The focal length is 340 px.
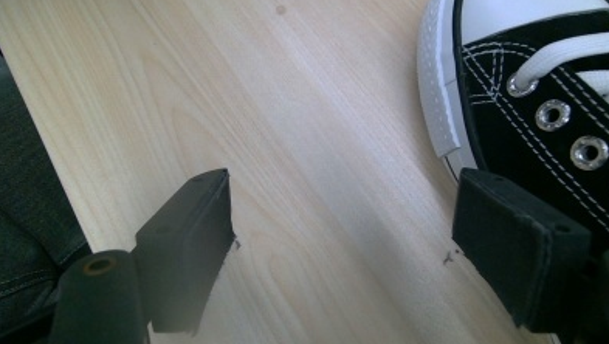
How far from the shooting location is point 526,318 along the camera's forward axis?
70 mm

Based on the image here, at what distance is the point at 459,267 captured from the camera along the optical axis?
0.148 metres

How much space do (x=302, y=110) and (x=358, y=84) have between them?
0.032 m

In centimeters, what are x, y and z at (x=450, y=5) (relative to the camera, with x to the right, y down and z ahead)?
(6.0, -6.9, 13.7)

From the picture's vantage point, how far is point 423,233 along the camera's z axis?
153mm

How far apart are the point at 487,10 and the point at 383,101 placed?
0.059 metres

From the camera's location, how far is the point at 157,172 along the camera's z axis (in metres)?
0.175

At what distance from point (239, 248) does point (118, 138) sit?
0.090 meters

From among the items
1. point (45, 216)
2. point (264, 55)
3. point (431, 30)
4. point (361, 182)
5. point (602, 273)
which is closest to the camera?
point (602, 273)

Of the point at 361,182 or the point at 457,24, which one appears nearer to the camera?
the point at 457,24

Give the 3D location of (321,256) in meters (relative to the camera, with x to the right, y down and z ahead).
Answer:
(0.008, 0.039, 0.156)

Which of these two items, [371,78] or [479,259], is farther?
[371,78]

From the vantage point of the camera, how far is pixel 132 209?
0.171m

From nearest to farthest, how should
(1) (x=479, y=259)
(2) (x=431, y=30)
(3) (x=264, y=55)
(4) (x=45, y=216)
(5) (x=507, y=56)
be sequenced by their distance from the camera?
1. (1) (x=479, y=259)
2. (5) (x=507, y=56)
3. (2) (x=431, y=30)
4. (3) (x=264, y=55)
5. (4) (x=45, y=216)

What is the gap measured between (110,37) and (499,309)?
24.8 cm

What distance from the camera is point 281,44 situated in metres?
0.186

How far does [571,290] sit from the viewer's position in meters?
0.066

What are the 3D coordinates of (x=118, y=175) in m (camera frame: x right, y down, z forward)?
(-0.096, 0.002, 0.177)

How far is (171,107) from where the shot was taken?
18.3cm

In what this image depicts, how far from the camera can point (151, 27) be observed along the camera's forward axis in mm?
198

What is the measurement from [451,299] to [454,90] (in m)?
0.089

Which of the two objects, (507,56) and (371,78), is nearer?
(507,56)
